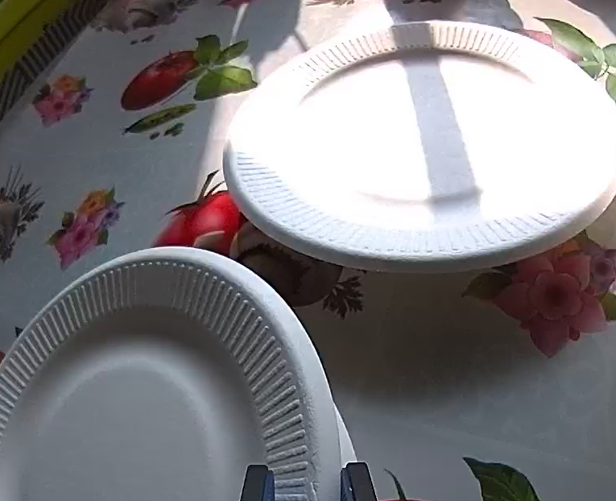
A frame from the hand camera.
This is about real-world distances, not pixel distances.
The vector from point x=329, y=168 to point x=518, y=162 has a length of 8.3 centimetres.
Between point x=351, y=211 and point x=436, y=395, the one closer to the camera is point x=436, y=395.
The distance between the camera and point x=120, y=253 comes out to 24.7 centimetres.
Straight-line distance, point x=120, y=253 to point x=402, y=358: 15.9 centimetres.
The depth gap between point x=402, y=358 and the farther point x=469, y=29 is 8.1 centimetres.
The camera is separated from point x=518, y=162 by 19.5 centimetres.
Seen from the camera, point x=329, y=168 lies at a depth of 22.2 centimetres.
